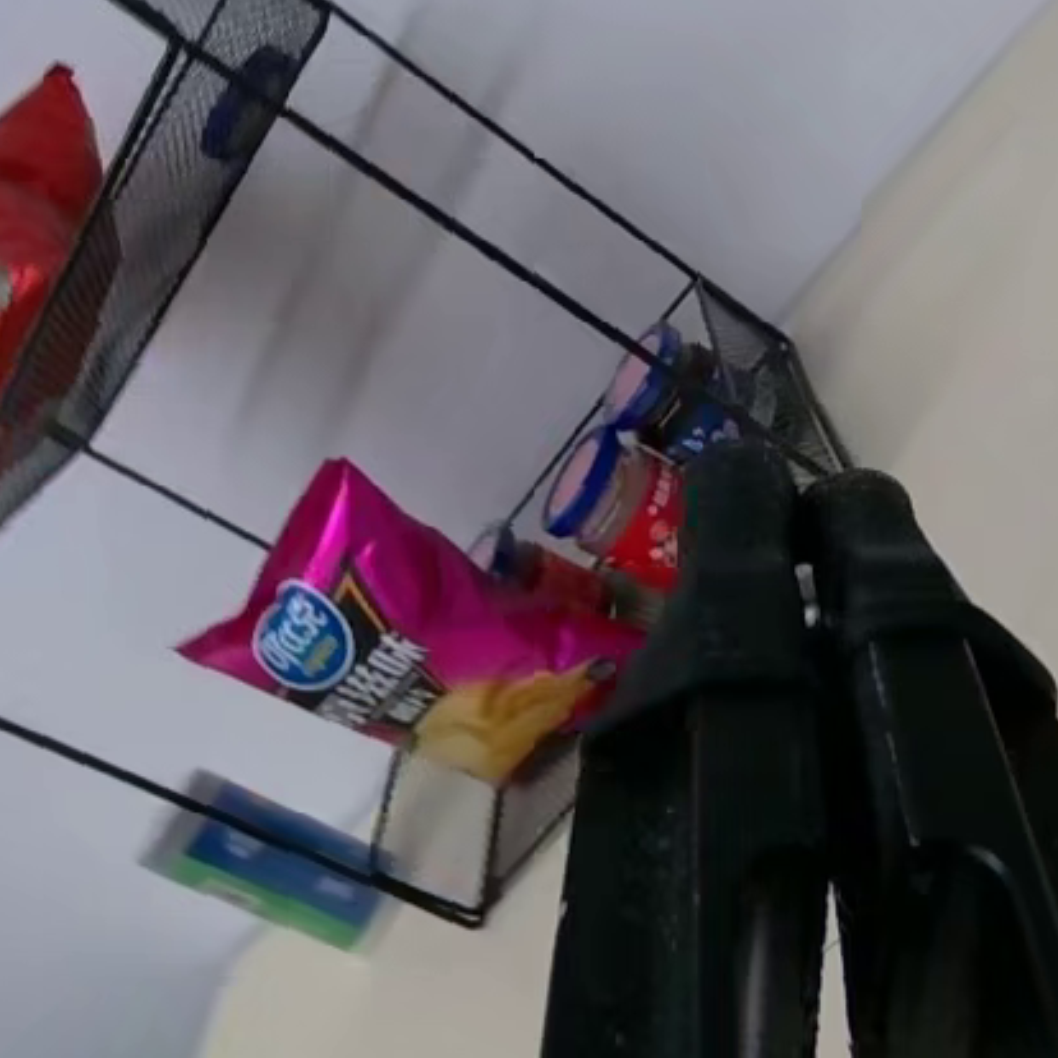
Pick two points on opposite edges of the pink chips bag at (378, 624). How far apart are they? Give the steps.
Actual size ≈ 15.7 cm
Opposite edges: (265, 559), (555, 727)
Size in pixels = √((555 - 265)² + (727 - 559)²) = 335 px
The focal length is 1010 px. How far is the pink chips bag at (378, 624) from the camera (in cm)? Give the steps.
Distance = focal length · actual size / size in pixels = 1010 · 15.7 / 335 = 47.3 cm
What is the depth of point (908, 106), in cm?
56.9
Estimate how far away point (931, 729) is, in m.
0.062
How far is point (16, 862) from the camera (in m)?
0.797
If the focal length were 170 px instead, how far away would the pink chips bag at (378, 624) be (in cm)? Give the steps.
Distance = focal length · actual size / size in pixels = 170 · 15.7 / 335 = 8.0 cm
